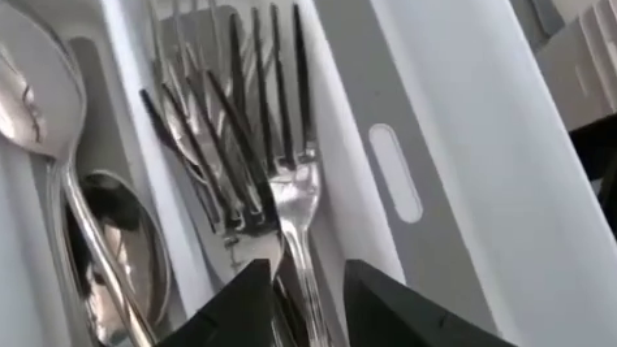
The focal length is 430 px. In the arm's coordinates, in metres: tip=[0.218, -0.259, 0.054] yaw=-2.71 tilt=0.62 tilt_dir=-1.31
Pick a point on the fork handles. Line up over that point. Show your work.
Fork handles: at (307, 282)
Spot straight below the gripper: (282, 289)
Error right in the image ~ 0.008 m
Error up in the image ~ 0.003 m
Image right, in the arm's axes = (cos(yaw), sin(yaw)) = (cos(-2.71), sin(-2.71)) = (-0.908, -0.418)
Image up, in the arm's axes = (-sin(yaw), cos(yaw)) = (0.418, -0.908)
Move = error right * image right + error up * image up = 0.008 * (-0.908, -0.418) + 0.003 * (0.418, -0.908) = (-0.006, -0.006) m
New position = tip + move = (0.218, -0.259) + (-0.006, -0.006) = (0.212, -0.265) m
Length of the move = sqrt((-0.006)**2 + (-0.006)**2) = 0.008 m
Lined up to begin with (within 0.02 m)? 0.008 < 0.02, so yes
